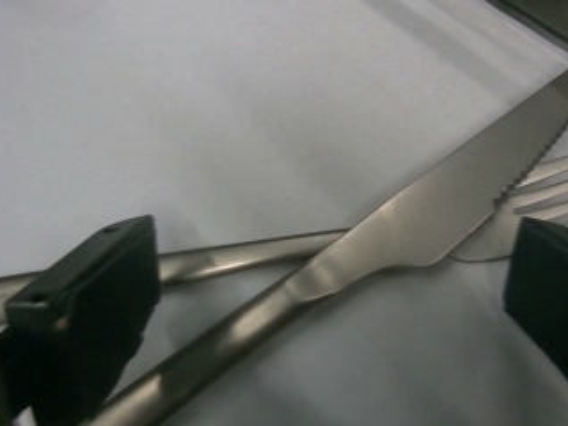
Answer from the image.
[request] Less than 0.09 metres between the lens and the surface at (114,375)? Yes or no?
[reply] yes
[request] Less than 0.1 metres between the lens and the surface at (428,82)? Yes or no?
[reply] no
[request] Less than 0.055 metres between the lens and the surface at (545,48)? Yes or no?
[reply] no
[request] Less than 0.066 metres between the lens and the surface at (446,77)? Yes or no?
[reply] no
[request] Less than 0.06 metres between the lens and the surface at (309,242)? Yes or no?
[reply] no
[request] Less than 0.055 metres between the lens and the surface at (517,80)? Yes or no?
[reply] no
